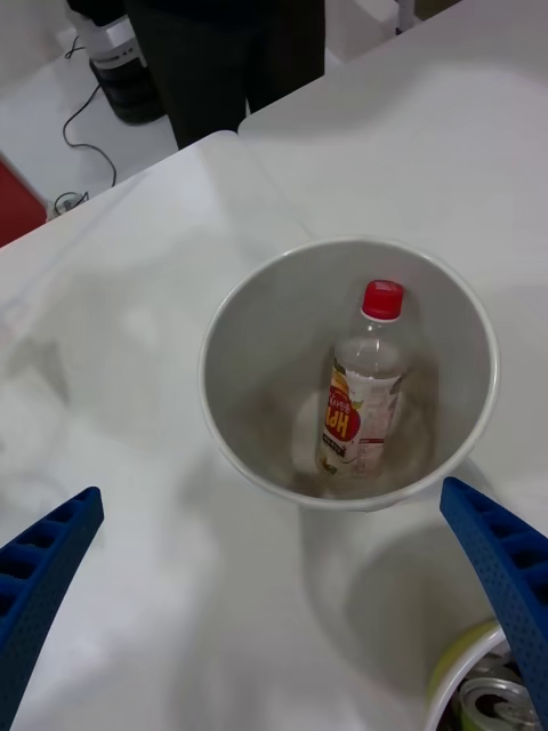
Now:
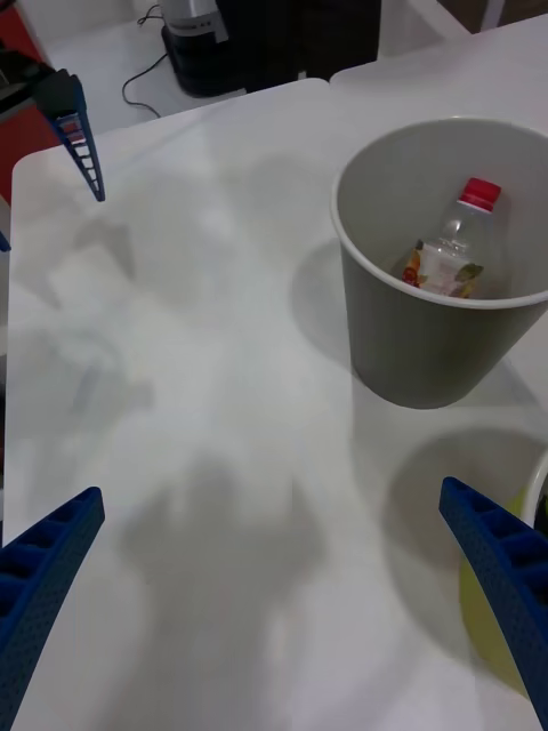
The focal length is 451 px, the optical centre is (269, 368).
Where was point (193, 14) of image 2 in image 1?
[114, 44]
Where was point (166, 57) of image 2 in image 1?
[99, 89]
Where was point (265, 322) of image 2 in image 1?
[203, 434]
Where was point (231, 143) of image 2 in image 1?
[147, 225]
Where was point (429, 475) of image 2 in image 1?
[387, 587]
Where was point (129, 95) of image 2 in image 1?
[70, 137]
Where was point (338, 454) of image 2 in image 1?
[292, 576]
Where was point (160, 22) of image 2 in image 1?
[86, 53]
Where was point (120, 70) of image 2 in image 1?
[57, 111]
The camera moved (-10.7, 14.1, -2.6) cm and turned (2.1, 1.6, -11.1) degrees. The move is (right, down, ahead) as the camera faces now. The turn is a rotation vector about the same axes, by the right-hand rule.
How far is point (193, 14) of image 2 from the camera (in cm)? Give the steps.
Match in image 1: (114, 44)
Lens distortion: too large to triangulate
Depth ≈ 191.1 cm
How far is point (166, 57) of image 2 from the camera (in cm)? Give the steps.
Match in image 1: (99, 89)
Lens distortion: too large to triangulate
Depth ≈ 237.3 cm
